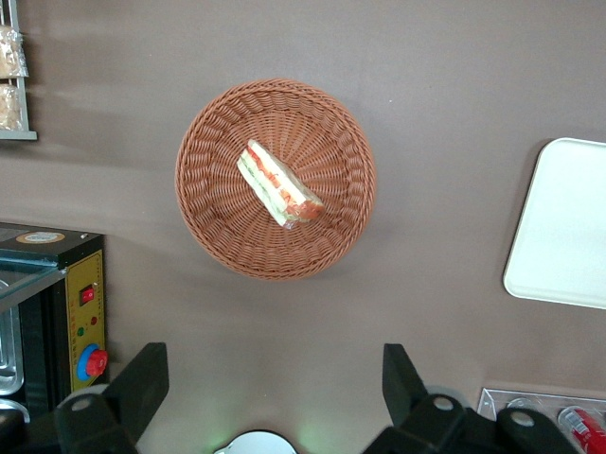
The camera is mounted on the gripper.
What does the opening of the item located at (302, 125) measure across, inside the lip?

27.3 centimetres

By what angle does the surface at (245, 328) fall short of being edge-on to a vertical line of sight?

90°

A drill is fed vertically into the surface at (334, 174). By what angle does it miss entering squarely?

3°

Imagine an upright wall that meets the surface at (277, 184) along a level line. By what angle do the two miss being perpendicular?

41°

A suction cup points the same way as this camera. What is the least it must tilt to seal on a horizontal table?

14°

